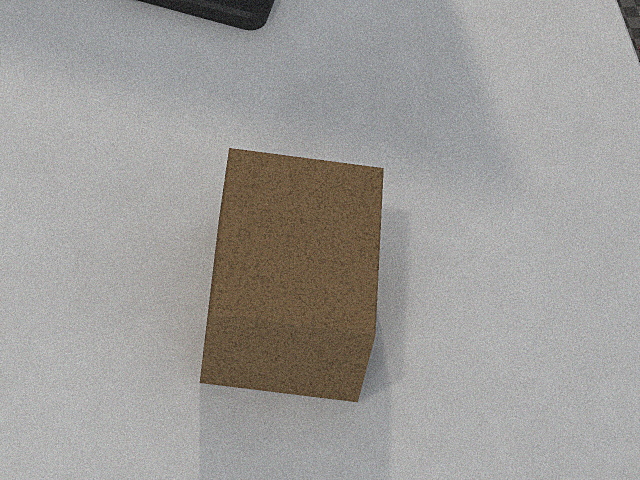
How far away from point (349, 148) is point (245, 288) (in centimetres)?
13.9

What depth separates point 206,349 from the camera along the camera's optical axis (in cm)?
75.5

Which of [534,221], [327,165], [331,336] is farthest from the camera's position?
[534,221]

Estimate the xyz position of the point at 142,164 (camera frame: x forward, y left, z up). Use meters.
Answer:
(0.842, 0.078, 0.033)

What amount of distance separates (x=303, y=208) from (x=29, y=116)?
0.151m

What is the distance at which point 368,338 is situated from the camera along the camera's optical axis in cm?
74.3

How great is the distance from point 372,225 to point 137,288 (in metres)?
0.105

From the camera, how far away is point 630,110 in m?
0.902

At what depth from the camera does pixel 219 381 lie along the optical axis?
30.39 inches

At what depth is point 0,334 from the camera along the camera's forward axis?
2.548 ft

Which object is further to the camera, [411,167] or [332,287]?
[411,167]

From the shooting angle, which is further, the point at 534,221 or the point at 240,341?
the point at 534,221

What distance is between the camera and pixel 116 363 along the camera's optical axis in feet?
2.543

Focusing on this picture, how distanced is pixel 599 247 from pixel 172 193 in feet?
0.626

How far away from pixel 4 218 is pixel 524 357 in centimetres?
22.9

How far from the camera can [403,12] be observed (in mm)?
923

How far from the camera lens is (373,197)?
78.3 centimetres

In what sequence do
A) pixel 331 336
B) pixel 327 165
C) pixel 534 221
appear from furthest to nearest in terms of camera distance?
pixel 534 221
pixel 327 165
pixel 331 336

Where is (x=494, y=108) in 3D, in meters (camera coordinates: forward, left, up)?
(0.891, -0.082, 0.062)

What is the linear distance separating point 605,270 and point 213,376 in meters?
0.187

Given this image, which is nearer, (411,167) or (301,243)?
(301,243)

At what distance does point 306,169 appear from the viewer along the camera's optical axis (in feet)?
2.585

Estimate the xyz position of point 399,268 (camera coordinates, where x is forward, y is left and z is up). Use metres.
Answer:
(0.825, -0.034, -0.012)
